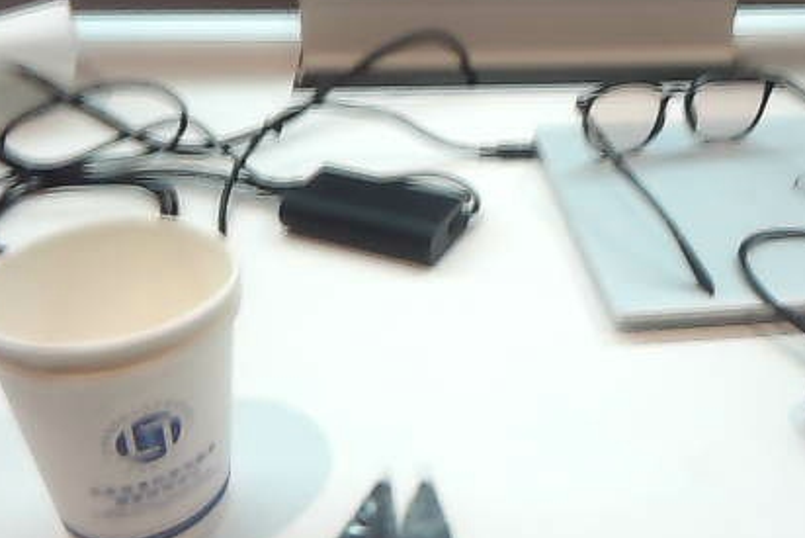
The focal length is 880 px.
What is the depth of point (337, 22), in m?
0.73
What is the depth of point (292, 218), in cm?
46.8
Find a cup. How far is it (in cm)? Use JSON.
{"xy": [98, 319], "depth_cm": 29.6}
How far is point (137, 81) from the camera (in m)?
0.66
